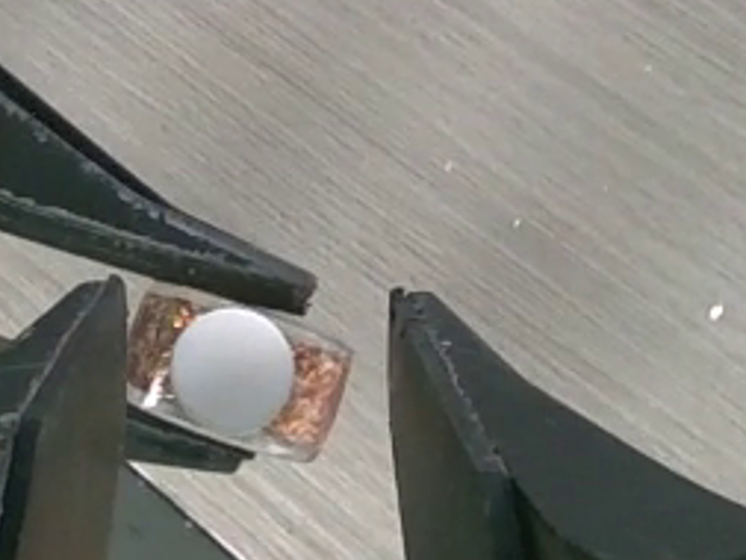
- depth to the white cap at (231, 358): 14 cm
